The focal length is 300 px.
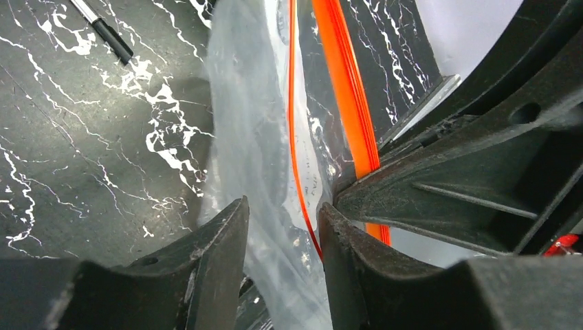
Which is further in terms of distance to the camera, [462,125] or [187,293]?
[462,125]

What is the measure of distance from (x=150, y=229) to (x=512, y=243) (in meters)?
0.316

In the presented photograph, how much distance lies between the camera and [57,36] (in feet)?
0.883

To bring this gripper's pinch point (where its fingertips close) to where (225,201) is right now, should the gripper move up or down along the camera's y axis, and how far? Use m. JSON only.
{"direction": "down", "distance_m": 0.023}

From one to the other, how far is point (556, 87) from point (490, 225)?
0.210 feet

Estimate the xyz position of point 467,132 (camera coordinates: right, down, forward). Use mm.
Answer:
(70, -14, 114)

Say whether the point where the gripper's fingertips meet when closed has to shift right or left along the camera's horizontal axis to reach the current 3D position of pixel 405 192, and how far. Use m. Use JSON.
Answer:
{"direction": "right", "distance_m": 0.053}

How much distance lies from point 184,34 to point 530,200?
1.120 ft

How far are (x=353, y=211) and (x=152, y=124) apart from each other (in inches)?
10.28

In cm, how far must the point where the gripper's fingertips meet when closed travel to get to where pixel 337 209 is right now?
2.9

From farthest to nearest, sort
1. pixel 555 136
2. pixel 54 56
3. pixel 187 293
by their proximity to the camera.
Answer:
pixel 54 56 → pixel 555 136 → pixel 187 293

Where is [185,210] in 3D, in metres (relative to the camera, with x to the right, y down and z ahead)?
(-0.116, 0.048, 0.341)

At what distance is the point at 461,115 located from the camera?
4.92 inches

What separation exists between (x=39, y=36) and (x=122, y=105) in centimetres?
8.5

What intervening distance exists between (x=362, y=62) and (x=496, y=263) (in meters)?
0.496

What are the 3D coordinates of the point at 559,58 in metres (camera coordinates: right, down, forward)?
(0.093, -0.037, 0.100)

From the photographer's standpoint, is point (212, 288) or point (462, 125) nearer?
point (212, 288)

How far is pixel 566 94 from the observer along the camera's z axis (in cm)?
9.4

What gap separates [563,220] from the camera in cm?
11.2

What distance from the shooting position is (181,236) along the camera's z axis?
34.0 centimetres

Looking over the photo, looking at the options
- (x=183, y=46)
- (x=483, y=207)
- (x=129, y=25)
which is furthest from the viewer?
(x=183, y=46)

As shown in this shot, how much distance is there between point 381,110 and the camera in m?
0.515

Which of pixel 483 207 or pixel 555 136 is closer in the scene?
pixel 555 136

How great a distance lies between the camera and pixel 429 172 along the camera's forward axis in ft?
0.402

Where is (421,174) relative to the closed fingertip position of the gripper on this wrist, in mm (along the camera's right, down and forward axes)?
(58, -16, -26)

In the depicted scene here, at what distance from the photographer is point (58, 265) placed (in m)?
0.035

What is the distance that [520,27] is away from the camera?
0.117 metres
